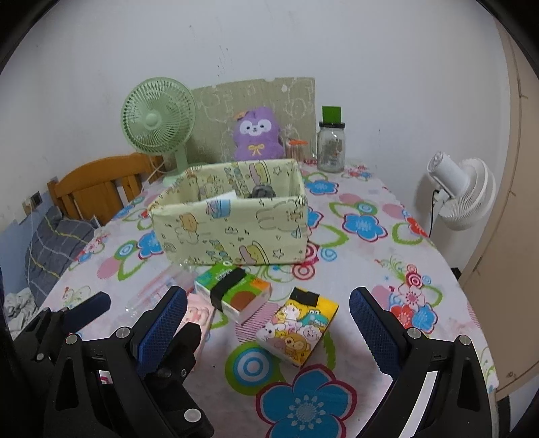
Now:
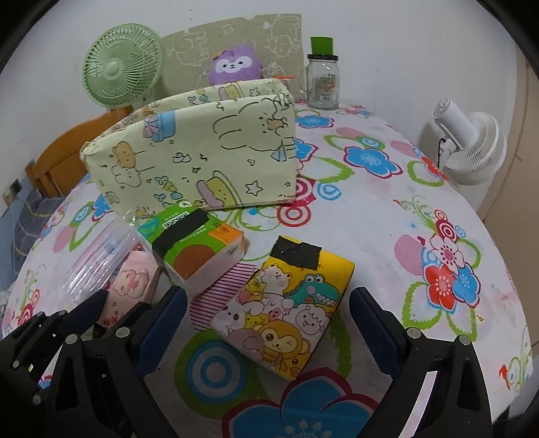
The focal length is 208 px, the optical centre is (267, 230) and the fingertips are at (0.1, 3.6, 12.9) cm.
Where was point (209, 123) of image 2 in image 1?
[253, 212]
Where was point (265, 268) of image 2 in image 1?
[286, 305]
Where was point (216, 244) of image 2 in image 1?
[256, 291]
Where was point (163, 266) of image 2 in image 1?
[219, 305]
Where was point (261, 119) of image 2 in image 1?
[287, 212]
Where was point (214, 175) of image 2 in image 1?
[252, 243]
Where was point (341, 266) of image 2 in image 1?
[330, 305]
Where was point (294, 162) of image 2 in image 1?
[306, 236]
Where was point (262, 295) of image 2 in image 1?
[285, 320]
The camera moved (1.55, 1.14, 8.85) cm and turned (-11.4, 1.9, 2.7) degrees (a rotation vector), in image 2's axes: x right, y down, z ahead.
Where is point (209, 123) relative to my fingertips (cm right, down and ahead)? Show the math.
Same point in image 1: (253, 212)
Lens distortion: too large to triangulate
Estimated depth ≈ 12.5 cm
Right of the camera ≈ -4.0 cm
Down from the camera ≈ -7.3 cm
Offset = (right, down, depth) - fingertips = (-4.0, -7.3, 12.5) - (0.1, 3.6, 12.9) = (-4.1, -10.9, -0.4) cm
Would closing now pinch that exact spot? no
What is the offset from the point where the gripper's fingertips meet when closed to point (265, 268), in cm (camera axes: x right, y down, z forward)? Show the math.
Same point in image 1: (286, 305)
Lens distortion: small
With the camera's turn undone = (286, 305) rotated by (11.4, -1.9, -2.7) degrees = (281, 260)
Parallax in x = 281 - 265 = 16 px
Pixels from centre = 281 - 267 = 14 px
Depth = (focal length × move right - pixels from centre × move ahead) / parallax = (208 × 1.55 - 14 × 8.85) / 16 = (322.4 - 123.9) / 16 = 198.5 / 16 = 12.4 cm
Right of the camera = (x - centre x) × depth / focal length = (265 - 267) × 12.4 / 208 = -0.1 cm
Down from the camera = (y - centre y) × depth / focal length = (268 - 230) × 12.4 / 208 = 2.3 cm
Offset = (right, down, depth) - fingertips = (-0.1, 2.3, 12.4) - (0.1, 3.6, 12.9) = (-0.2, -1.3, -0.5) cm
Would closing now pinch that exact spot? maybe
